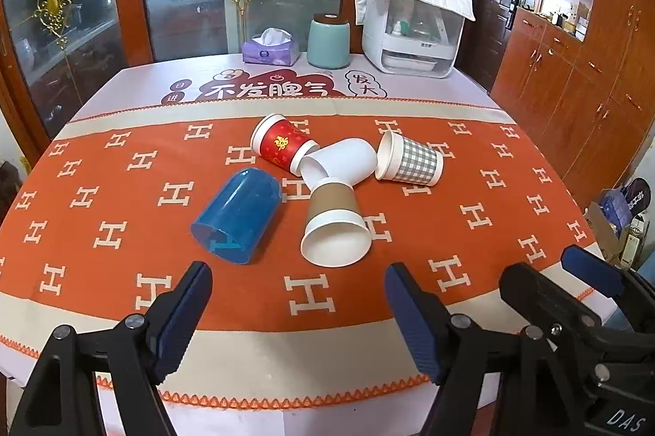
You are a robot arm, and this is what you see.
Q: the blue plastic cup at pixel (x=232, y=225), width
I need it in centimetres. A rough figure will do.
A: 7
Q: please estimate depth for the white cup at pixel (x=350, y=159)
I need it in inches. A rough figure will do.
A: 14
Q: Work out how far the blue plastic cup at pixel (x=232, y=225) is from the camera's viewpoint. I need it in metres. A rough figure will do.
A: 0.27
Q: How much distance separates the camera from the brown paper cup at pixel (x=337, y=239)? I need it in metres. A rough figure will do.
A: 0.30
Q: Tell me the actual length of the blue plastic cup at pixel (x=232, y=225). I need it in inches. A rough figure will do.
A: 5
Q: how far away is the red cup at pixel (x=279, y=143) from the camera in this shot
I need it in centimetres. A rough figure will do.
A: 37
